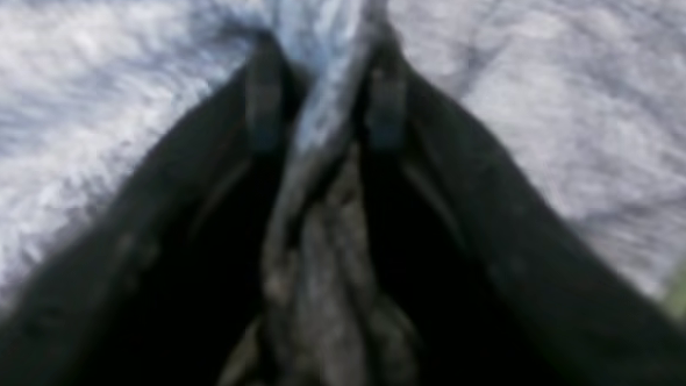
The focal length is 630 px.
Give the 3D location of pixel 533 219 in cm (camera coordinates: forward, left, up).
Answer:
(7.4, -2.2, -0.3)

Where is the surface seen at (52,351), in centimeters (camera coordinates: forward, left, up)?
(6.0, 2.7, -1.4)

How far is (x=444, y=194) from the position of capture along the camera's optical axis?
0.08 metres

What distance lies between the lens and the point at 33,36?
4.96 inches

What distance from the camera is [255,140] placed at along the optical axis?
0.282 ft

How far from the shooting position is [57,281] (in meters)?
0.07

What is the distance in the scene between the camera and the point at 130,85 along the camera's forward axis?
0.406 ft

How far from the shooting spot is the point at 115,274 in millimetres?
68

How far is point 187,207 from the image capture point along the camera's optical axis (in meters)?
0.08

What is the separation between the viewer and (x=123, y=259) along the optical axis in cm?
7.0

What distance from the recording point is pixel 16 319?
64 mm
